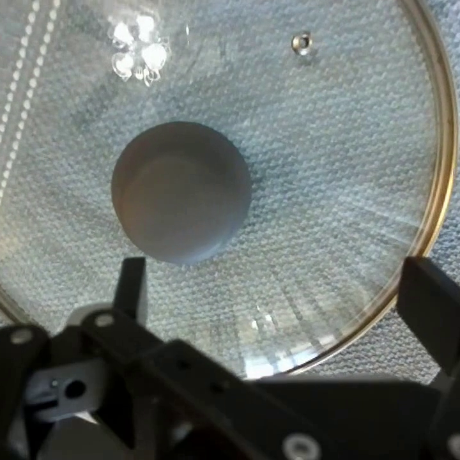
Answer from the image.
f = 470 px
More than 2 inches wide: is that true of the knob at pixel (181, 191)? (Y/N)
Y
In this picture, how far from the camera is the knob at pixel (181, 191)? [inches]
Close to 8.2 inches.
